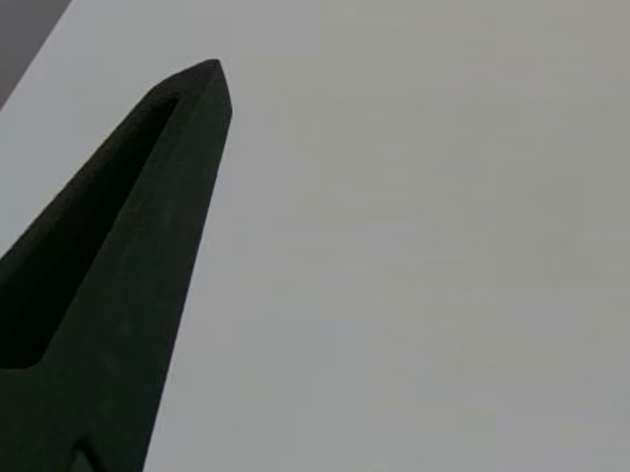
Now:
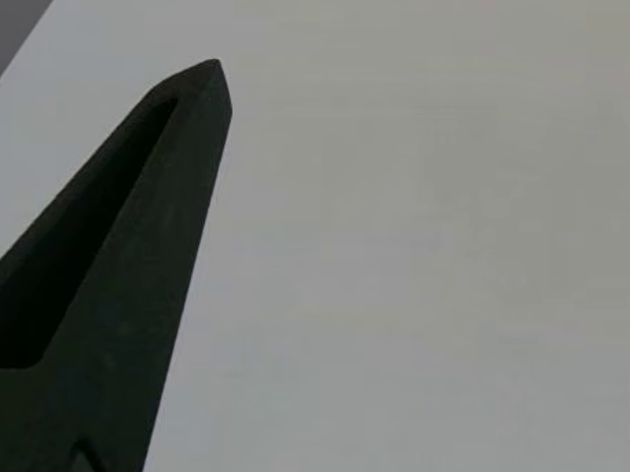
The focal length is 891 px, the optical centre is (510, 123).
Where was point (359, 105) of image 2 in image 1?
[369, 107]
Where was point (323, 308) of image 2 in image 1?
[337, 312]
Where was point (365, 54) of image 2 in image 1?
[374, 56]
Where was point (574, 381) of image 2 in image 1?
[589, 380]
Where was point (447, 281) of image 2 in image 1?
[460, 282]
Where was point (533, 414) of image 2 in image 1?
[548, 414]
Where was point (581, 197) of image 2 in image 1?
[593, 194]
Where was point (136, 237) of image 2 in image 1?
on the gripper
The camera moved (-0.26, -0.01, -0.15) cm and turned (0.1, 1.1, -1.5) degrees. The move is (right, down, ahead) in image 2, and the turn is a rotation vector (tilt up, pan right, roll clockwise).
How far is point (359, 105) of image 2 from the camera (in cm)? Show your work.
Match in image 1: (369, 107)
Lens distortion: small
Without the rotation = (369, 107) rotated by (-0.1, -1.1, 1.5) degrees = (352, 105)
Shift in x = 352 - 359 = -7 px, too small to triangulate
Depth ≈ 39.2 cm
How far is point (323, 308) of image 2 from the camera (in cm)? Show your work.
Match in image 1: (337, 312)
Lens distortion: small
Without the rotation = (337, 312) rotated by (-0.1, -1.1, 1.5) degrees = (314, 310)
Shift in x = 314 - 323 = -9 px, too small to triangulate
Depth ≈ 31.8 cm
